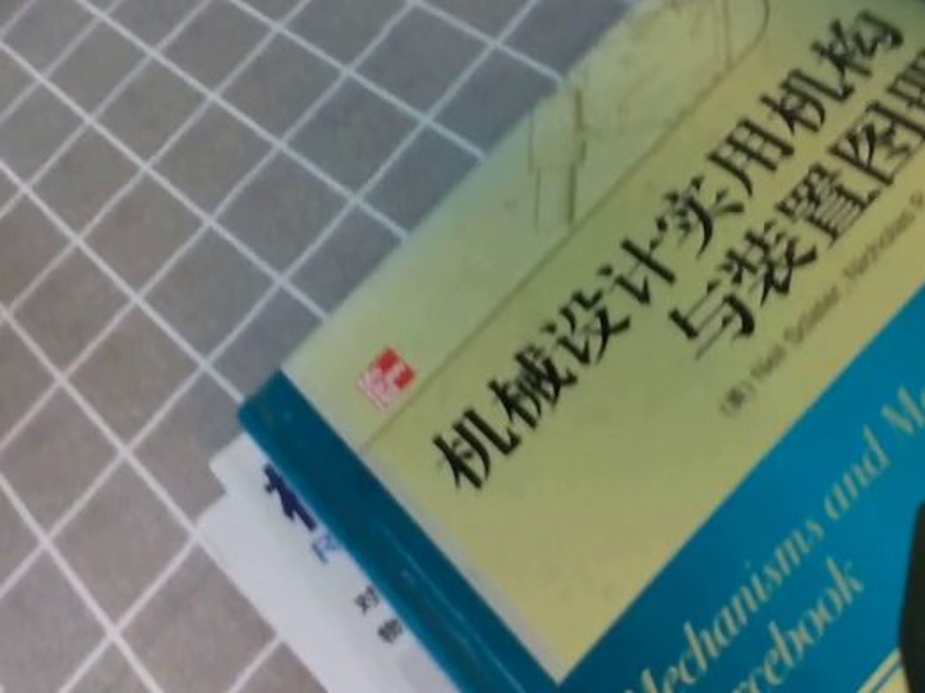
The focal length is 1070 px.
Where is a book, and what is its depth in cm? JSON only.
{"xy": [292, 570], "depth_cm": 25.0}
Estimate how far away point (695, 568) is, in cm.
21.0
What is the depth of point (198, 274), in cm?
31.4
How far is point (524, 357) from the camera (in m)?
0.245
